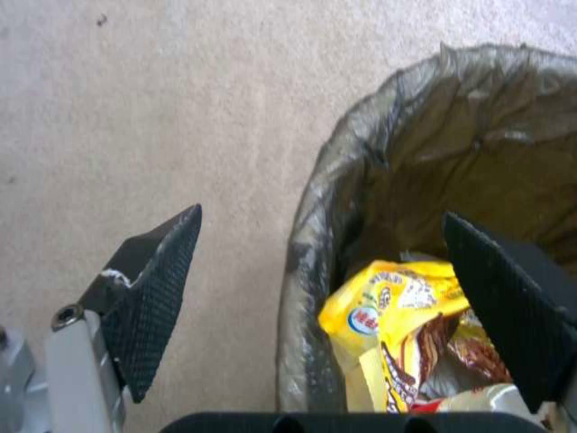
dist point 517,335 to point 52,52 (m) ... 0.608
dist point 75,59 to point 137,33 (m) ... 0.098
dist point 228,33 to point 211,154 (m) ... 0.185
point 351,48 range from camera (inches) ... 19.9
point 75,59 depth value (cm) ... 44.9
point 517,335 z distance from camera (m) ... 0.081
